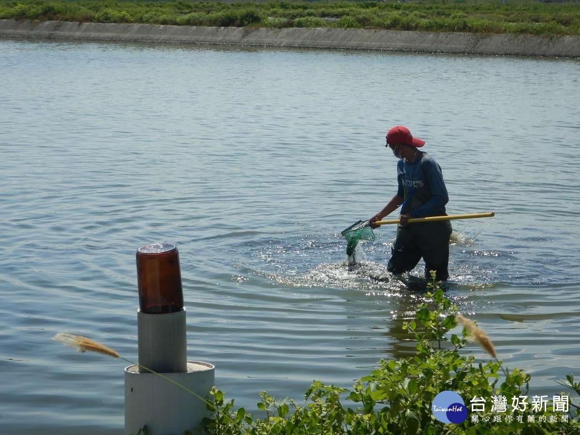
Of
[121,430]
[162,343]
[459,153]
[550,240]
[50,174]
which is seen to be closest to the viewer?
[162,343]

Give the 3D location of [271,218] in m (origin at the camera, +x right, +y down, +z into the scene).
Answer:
(-0.26, 0.02, 20.31)

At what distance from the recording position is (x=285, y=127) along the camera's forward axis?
3737 cm

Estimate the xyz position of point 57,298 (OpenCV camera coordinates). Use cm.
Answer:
(-220, 77, 1366)

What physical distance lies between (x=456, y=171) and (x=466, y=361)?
20594 millimetres

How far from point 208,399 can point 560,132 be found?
99.2 feet

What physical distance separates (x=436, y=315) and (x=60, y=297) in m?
7.76

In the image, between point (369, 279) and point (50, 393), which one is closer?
point (50, 393)

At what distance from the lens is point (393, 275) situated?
15.4 metres

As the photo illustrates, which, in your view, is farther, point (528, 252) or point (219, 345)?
point (528, 252)

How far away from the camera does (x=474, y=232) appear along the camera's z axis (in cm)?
1952

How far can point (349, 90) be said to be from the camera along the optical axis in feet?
175

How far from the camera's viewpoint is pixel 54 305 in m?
13.3

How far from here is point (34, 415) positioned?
914 centimetres

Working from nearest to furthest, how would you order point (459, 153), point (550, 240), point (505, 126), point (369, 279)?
point (369, 279)
point (550, 240)
point (459, 153)
point (505, 126)

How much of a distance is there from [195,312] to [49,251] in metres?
4.03

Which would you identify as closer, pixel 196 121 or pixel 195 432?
pixel 195 432

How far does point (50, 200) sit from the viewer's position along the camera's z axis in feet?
70.1

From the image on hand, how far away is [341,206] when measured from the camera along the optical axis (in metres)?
21.7

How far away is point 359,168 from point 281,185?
3.21m

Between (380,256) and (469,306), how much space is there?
395 cm

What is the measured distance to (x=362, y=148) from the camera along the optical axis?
104ft

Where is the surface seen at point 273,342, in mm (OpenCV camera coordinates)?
(-135, 1013, 11656)
